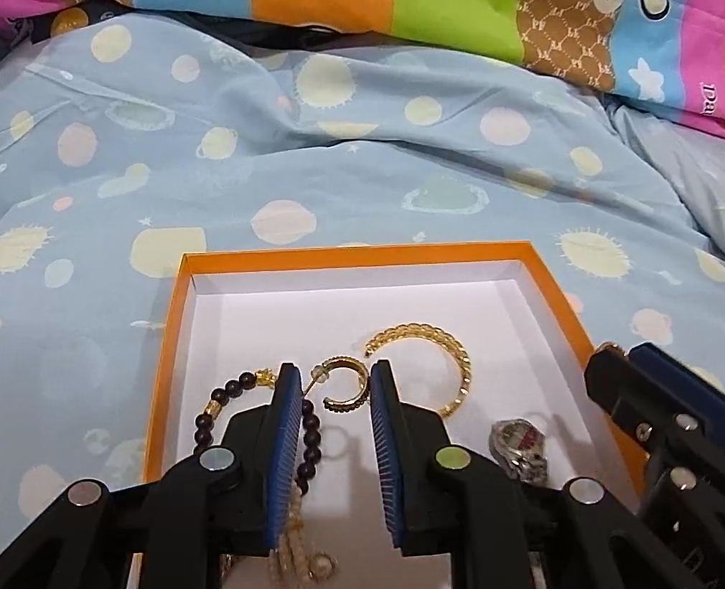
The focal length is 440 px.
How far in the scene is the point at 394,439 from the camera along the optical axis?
8.9cm

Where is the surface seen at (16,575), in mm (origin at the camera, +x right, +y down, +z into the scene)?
(-51, 45, 41)

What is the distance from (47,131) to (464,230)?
0.415 meters

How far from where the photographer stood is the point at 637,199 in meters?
0.348

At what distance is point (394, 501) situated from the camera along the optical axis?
0.077 metres

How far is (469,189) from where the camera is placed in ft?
1.131

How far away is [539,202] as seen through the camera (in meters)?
0.343

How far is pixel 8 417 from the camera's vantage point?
0.167 meters

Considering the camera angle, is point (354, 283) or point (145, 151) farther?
point (145, 151)

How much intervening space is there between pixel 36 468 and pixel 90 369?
63mm

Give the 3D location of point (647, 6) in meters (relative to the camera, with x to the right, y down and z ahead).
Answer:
(0.367, -0.346, 0.377)

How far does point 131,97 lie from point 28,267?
0.693ft

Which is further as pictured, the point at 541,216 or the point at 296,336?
the point at 541,216

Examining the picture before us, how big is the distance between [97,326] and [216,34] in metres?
0.330

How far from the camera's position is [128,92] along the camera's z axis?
356 mm

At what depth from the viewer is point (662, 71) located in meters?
0.433

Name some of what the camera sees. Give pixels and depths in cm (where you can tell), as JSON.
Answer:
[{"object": "gold hoop earring", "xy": [344, 387]}, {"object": "gold chain bracelet", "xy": [441, 351]}, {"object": "silver watch", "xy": [520, 444], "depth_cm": 18.6}, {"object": "pale chain", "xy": [294, 573]}, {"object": "white floor", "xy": [494, 332], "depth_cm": 24.5}, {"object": "dark bead bracelet", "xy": [226, 404]}]

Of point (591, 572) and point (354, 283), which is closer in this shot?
point (591, 572)
